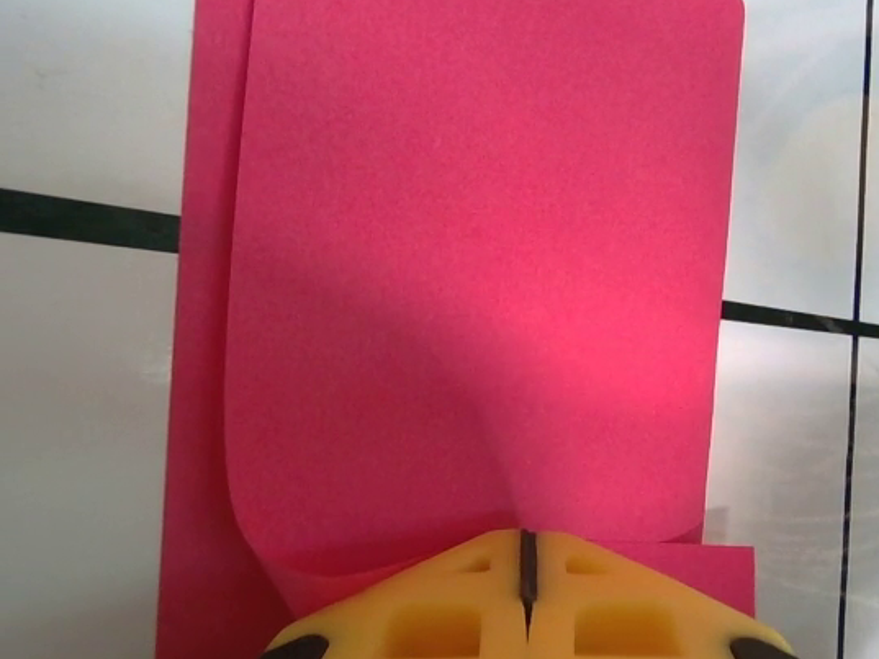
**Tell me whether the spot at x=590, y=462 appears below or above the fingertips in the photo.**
above

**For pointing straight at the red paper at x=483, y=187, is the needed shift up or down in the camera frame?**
up

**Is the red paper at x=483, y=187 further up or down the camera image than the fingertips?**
up

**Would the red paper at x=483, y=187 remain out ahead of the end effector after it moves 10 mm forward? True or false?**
true

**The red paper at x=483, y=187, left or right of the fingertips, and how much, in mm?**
6 mm left

